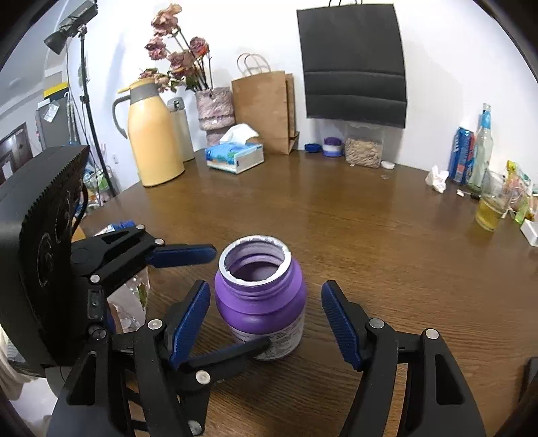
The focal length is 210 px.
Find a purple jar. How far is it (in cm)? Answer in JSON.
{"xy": [260, 288], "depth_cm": 10.4}
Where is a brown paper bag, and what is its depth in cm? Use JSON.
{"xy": [264, 101], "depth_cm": 53.8}
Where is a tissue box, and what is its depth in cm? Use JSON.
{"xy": [236, 158], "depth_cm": 47.2}
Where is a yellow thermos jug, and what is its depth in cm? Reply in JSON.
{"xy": [150, 123], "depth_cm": 42.3}
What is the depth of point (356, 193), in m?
0.37
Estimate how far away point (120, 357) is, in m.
0.06
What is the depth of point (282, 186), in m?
0.41
